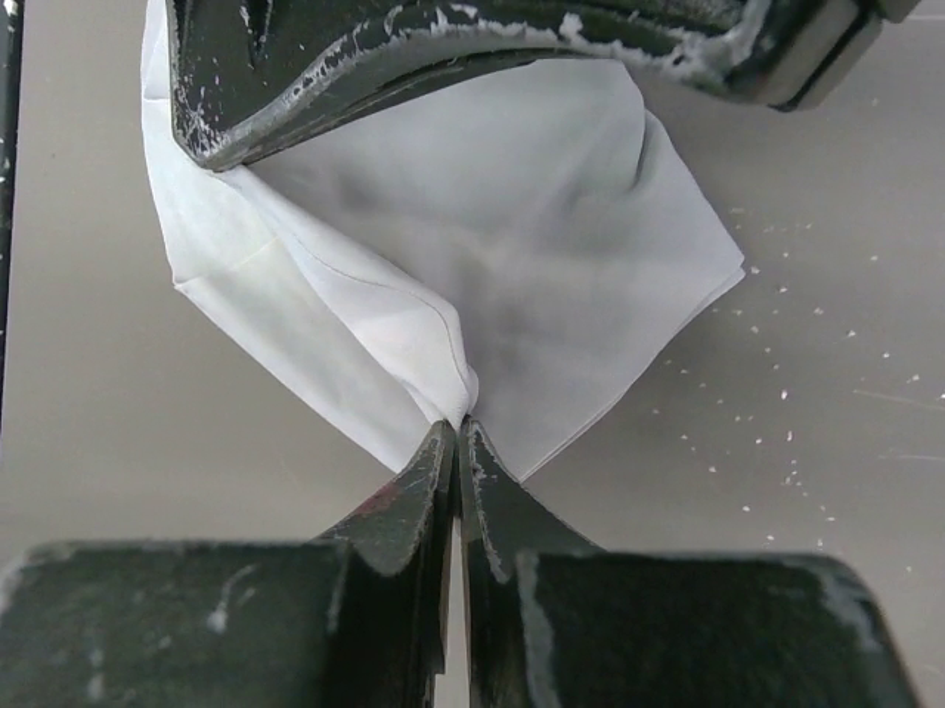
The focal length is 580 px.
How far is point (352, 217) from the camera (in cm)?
18.7
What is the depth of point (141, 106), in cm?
18.2
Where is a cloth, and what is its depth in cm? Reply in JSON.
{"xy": [490, 250], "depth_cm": 18.9}
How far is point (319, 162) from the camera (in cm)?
18.3
